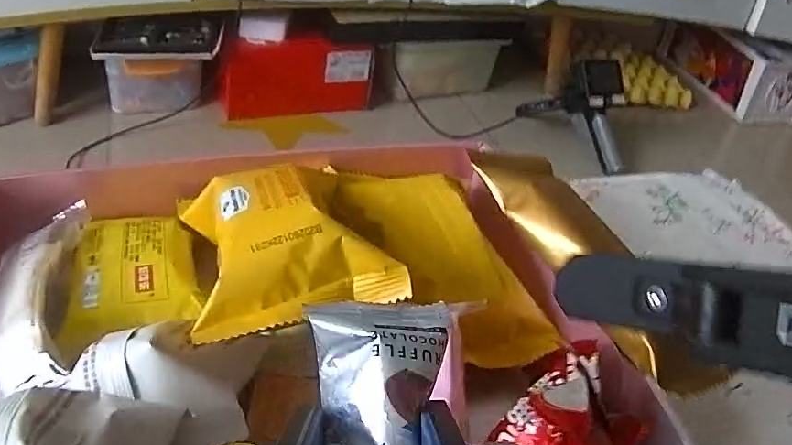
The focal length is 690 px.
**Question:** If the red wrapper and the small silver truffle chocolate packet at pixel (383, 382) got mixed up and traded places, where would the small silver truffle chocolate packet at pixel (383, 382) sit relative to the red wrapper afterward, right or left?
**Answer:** right

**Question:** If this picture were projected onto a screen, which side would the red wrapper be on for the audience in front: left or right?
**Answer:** right

